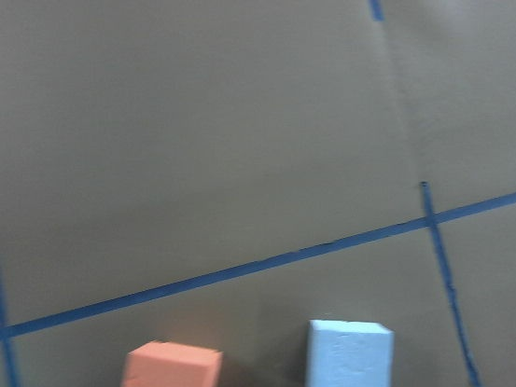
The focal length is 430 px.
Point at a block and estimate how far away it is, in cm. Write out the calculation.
Location: (349, 356)
Edge pixels: (307, 363), (390, 367)
Size in the image = √((390 − 307)² + (367 − 363)²) = 83 px
Real size ≈ 6.5 cm
Distance from the camera = focal length × real size ÷ size in the image = 430 × 6.5 ÷ 83 = 33.7 cm
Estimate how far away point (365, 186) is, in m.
0.416
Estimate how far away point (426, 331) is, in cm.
40.7
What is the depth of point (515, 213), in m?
0.423
